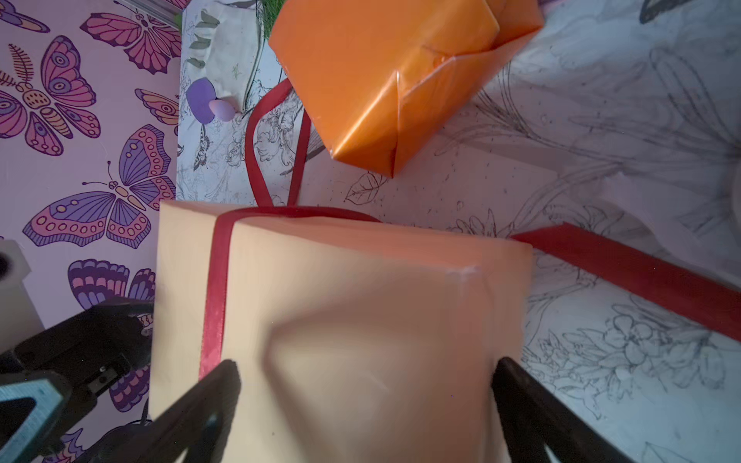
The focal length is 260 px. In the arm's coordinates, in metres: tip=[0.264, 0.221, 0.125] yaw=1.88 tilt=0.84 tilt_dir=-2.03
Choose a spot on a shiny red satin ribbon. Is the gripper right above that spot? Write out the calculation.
Shiny red satin ribbon: pixel (214, 315)
Going straight down, the gripper lands at: (365, 375)
Error right in the picture ≈ -0.086 m
Error up in the picture ≈ 0.010 m
Picture right, in the arm's axes = (cos(yaw), sin(yaw)) = (cos(1.88), sin(1.88)) = (-0.304, 0.953)
Picture up, in the arm's axes = (-sin(yaw), cos(yaw)) = (-0.953, -0.304)
Move = error right · picture right + error up · picture up = -0.086 · (-0.304, 0.953) + 0.010 · (-0.953, -0.304) = (0.017, -0.085) m
New position = tip + move = (0.264, 0.221) + (0.017, -0.085) = (0.281, 0.136) m
Length of the move = √(0.017² + (-0.085)²) = 0.087 m
Lined up (within 0.02 m)? 0.087 ≥ 0.02, so no
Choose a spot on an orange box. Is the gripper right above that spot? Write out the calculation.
Orange box: pixel (387, 65)
Going straight down, the gripper lands at: (365, 375)
Error right in the picture ≈ -0.012 m, ignoring height (the point only appears right of the landing spot because of the viewpoint)
Error up in the picture ≈ 0.135 m
Picture right, in the arm's axes = (cos(yaw), sin(yaw)) = (cos(1.88), sin(1.88)) = (-0.304, 0.953)
Picture up, in the arm's axes = (-sin(yaw), cos(yaw)) = (-0.953, -0.304)
Move = error right · picture right + error up · picture up = -0.012 · (-0.304, 0.953) + 0.135 · (-0.953, -0.304) = (-0.125, -0.052) m
New position = tip + move = (0.264, 0.221) + (-0.125, -0.052) = (0.139, 0.169) m
Length of the move = √((-0.125)² + (-0.052)²) = 0.135 m
Lined up (within 0.02 m)? 0.135 ≥ 0.02, so no
